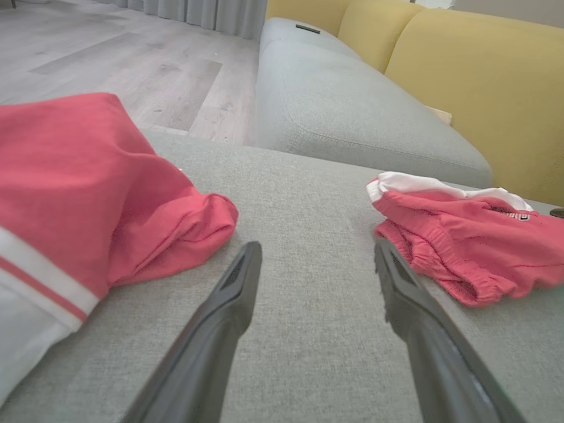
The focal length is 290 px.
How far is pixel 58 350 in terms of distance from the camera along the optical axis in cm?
14.0

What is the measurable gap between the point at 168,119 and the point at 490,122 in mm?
1150

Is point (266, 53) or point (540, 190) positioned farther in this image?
point (266, 53)

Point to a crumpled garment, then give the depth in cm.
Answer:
(57, 188), 12.8 cm

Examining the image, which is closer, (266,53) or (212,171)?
(212,171)

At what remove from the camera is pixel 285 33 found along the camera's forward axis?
149.9cm

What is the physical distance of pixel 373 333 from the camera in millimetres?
171

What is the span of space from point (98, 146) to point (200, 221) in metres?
0.061

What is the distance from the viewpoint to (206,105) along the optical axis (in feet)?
4.709

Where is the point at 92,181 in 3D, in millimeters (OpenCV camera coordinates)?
(-84, -13, 137)

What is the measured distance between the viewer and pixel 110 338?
0.148m

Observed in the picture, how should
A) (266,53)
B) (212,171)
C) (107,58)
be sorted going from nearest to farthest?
(212,171) < (266,53) < (107,58)

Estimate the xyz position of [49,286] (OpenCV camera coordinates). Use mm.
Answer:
(-97, 31, 127)

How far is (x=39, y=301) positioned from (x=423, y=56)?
1399 mm

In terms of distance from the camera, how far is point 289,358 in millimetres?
152

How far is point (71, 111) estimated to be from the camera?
15.0 cm

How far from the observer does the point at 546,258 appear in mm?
200

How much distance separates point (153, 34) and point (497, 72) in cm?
248.6

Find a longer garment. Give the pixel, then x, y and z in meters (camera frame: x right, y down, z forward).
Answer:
[480,247], at (0.154, 0.028, 0.205)
